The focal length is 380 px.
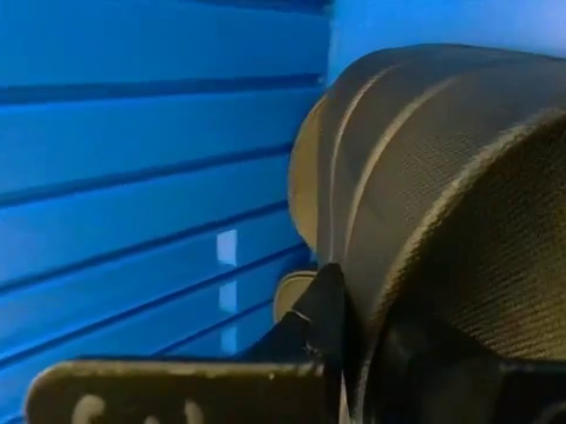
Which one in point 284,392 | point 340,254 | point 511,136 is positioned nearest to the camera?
point 284,392

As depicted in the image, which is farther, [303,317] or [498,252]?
[498,252]

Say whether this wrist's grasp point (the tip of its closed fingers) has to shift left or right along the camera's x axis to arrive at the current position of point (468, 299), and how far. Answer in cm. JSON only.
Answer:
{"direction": "right", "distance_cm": 4.1}

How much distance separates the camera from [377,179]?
0.089 metres

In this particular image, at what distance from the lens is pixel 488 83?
0.261 feet

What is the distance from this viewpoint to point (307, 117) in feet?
0.557

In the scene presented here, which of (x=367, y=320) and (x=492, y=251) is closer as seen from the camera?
(x=367, y=320)

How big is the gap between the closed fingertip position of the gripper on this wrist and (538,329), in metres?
0.064

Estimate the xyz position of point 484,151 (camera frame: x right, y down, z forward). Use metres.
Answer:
(0.037, -0.011, 0.067)

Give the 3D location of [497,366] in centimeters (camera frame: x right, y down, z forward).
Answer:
(2.0, 1.5, 3.4)

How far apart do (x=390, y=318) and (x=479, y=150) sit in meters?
0.035

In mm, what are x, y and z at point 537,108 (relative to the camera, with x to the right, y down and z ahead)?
(46, -19, 65)

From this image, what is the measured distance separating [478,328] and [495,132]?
2.95 inches

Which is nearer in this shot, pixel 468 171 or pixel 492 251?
pixel 468 171

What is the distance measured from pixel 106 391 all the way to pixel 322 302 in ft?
0.157

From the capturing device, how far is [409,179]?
0.079m

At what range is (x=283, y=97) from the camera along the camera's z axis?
6.40 inches

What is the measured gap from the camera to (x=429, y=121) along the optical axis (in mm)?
83

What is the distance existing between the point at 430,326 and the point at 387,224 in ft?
0.077

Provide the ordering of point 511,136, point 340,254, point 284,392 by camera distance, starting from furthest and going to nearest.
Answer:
point 340,254, point 511,136, point 284,392

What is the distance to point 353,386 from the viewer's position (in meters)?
0.080

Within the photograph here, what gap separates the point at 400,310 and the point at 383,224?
1.9cm

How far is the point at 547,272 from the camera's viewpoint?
0.112 m

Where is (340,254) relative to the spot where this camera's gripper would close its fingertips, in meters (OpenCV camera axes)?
(-0.003, -0.009, -0.006)

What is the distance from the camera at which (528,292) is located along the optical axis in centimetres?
11.4
